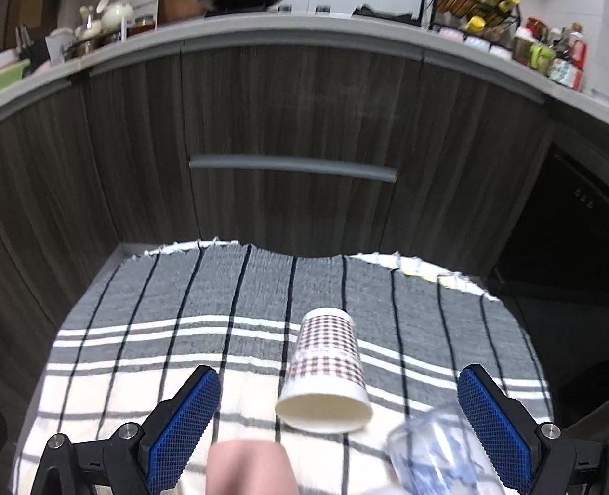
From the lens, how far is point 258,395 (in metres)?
0.24

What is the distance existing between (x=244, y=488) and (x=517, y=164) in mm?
913

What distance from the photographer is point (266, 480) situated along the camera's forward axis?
0.449ft

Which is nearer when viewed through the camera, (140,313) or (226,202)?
(140,313)

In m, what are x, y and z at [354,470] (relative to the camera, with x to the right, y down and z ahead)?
(0.036, 0.177, 0.185)

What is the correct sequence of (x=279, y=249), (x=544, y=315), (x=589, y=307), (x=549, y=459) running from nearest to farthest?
(x=549, y=459) < (x=589, y=307) < (x=544, y=315) < (x=279, y=249)

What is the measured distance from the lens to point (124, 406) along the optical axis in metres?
0.21

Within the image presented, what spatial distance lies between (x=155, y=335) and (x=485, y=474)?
0.33 meters

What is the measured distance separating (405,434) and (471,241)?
0.84 m

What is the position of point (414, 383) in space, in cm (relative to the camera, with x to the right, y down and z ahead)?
(10.4, 13.0, 24.8)

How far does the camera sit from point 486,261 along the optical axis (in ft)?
2.88

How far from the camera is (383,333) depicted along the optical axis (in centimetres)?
29.4

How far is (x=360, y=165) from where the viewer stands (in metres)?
0.76

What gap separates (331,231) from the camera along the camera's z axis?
0.90 m

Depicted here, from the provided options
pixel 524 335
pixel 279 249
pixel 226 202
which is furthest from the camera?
pixel 279 249

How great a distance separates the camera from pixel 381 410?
22.8cm

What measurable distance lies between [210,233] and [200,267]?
61.9 cm

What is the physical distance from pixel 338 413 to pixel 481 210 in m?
0.81

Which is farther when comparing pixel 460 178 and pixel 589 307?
pixel 460 178

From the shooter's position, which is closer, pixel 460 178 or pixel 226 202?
pixel 460 178

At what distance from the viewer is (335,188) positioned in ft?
2.65

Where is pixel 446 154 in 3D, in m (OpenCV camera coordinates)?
(0.367, -0.257, 0.697)

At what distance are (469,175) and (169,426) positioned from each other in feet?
2.81
